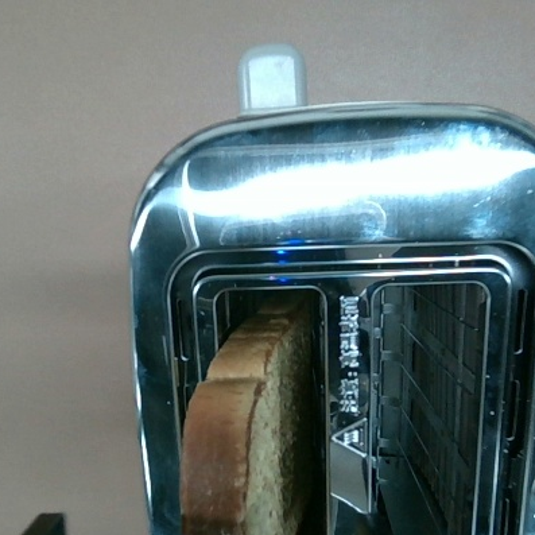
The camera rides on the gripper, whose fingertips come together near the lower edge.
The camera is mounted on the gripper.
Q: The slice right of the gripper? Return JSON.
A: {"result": true}
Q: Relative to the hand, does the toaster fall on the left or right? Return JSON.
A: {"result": "right"}
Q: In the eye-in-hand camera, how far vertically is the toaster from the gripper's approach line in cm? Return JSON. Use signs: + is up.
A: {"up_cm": 9.5}
